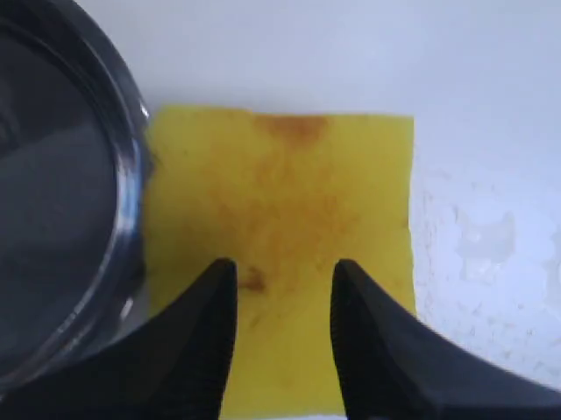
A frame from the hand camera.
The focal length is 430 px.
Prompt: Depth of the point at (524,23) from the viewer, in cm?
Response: approx. 25 centimetres

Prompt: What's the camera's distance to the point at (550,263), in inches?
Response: approx. 9 inches

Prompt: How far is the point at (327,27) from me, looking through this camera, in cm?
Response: approx. 23 centimetres

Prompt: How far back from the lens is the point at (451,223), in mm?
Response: approx. 232 millimetres

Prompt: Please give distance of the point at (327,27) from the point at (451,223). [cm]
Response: approx. 12 centimetres

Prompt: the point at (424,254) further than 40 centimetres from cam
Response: no

